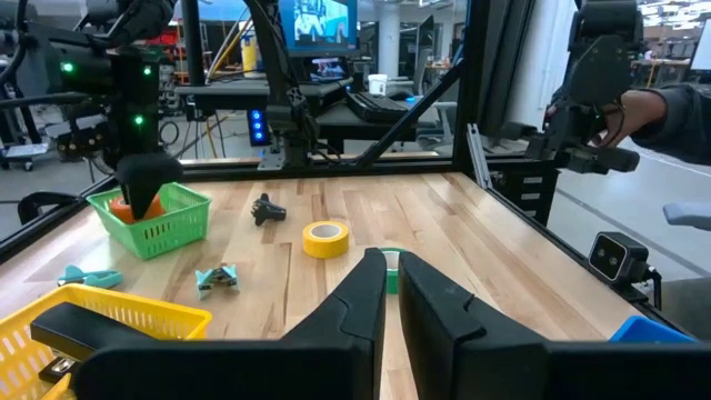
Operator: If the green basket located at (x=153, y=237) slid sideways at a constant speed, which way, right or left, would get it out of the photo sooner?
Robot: left
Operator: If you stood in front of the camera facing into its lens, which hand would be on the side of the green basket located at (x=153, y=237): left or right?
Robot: right
